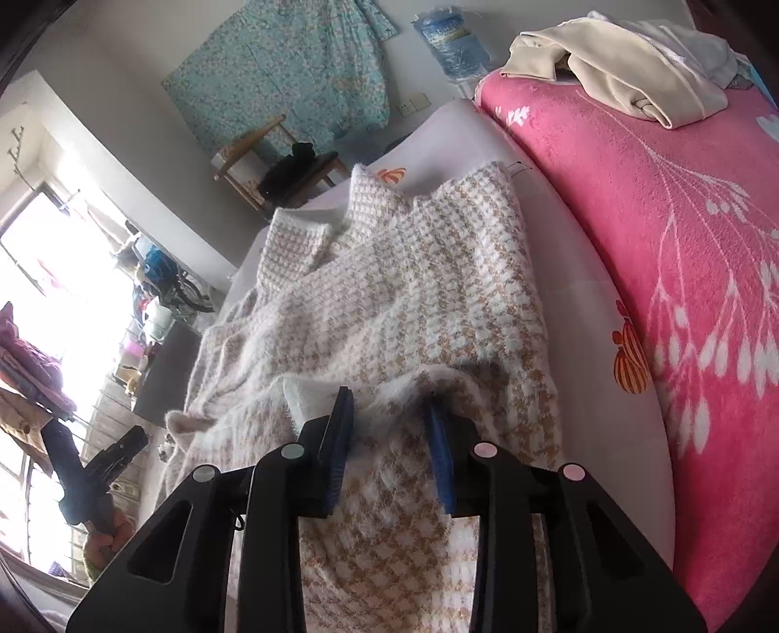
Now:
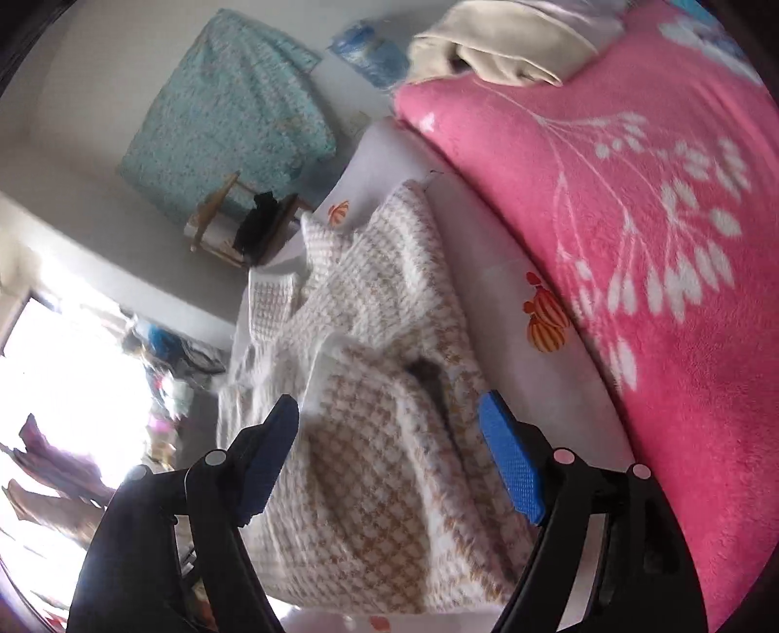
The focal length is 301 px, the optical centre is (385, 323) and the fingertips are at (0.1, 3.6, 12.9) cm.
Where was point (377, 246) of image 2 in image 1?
[446, 218]
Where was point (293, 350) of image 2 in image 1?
[309, 307]
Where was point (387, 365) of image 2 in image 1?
[443, 357]
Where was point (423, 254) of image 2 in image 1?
[510, 242]
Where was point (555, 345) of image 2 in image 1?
[637, 388]
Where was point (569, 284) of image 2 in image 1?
[660, 326]
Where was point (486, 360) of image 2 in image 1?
[562, 383]
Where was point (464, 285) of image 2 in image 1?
[545, 292]
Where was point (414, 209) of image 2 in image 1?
[503, 192]
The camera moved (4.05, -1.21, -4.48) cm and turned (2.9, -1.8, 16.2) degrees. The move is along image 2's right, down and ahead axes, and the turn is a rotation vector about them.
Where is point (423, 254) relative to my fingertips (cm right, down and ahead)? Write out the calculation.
In image 1: (510, 242)
Lens distortion: too large to triangulate
Estimated depth ~ 22.3 cm
Right of the camera = (x - centre x) * depth / focal length = (423 - 385) * 22.3 / 301 = 2.8 cm
Down from the camera = (y - centre y) * depth / focal length = (254 - 323) * 22.3 / 301 = -5.1 cm
From the fingertips = (right, down, depth) - fingertips = (2.8, -5.1, 22.3) - (0.1, 3.6, 12.9) = (2.7, -8.7, 9.4) cm
Between the fingers? no
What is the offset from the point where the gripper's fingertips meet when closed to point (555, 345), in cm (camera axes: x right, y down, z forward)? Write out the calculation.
In image 1: (637, 388)
Lens distortion: too large to triangulate
Estimated depth ~ 14.7 cm
Right of the camera ~ 9.4 cm
Down from the camera ~ 1.2 cm
From the fingertips = (right, down, depth) - fingertips = (9.4, 1.2, 14.7) - (0.1, 3.6, 12.9) = (9.3, -2.4, 1.8) cm
Between the fingers? no
